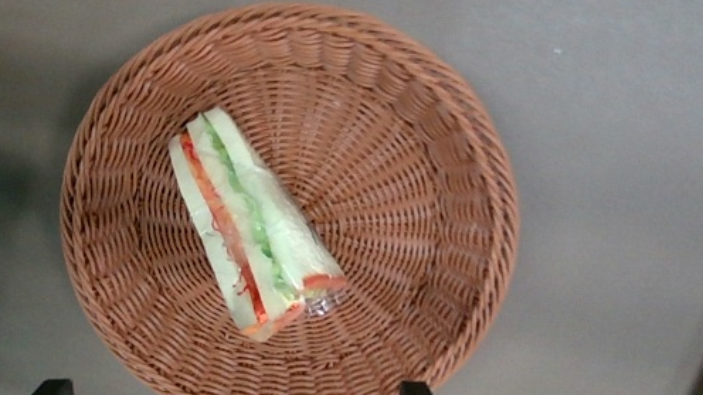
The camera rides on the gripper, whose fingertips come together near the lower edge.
the sandwich ahead of fingertips along the tool axis - 14.6 centimetres
the basket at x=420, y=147 sideways correction - right by 10.7 centimetres
EE vertical move in image to aim at the sandwich - up
tool tip to the basket along axis - 21.9 centimetres
